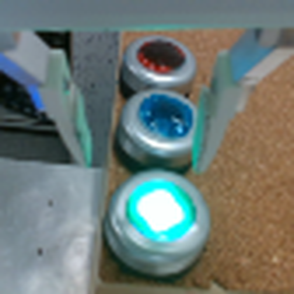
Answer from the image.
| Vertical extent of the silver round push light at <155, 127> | 43 mm |
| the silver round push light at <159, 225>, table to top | 38 mm |
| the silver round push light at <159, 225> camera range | 227 mm |
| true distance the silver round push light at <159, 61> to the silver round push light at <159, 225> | 160 mm |
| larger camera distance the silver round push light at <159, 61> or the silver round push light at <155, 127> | The silver round push light at <159, 61> |
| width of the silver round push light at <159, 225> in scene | 65 mm |
